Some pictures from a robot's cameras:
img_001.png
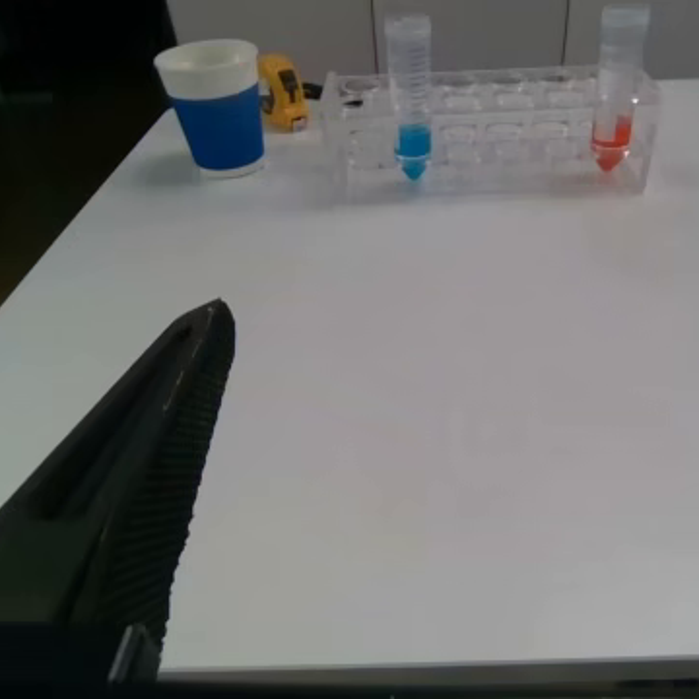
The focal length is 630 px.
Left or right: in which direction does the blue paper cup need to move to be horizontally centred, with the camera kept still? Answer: Right
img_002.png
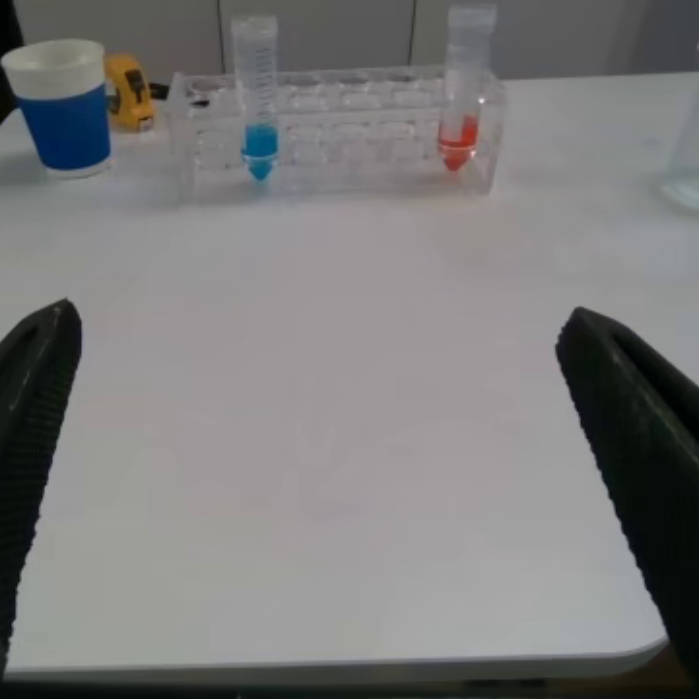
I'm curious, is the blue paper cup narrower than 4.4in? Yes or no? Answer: Yes
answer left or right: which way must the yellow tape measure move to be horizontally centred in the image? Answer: Right
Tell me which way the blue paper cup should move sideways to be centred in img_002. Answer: Right
